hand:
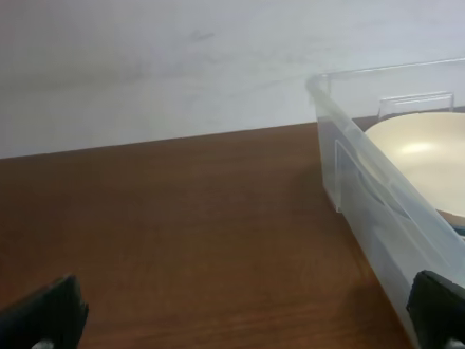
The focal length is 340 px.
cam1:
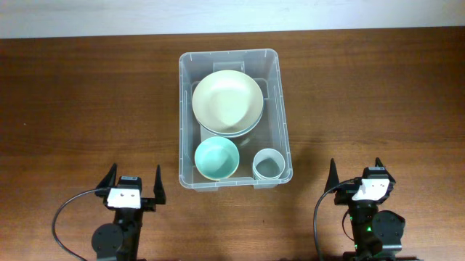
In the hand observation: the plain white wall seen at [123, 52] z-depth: 22.1 inches.
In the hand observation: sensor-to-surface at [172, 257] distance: 14.4 inches.
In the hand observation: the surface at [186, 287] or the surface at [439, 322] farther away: The surface at [186, 287].
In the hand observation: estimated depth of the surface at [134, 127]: 24.6 inches.
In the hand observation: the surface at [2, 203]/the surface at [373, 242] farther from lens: The surface at [2, 203].
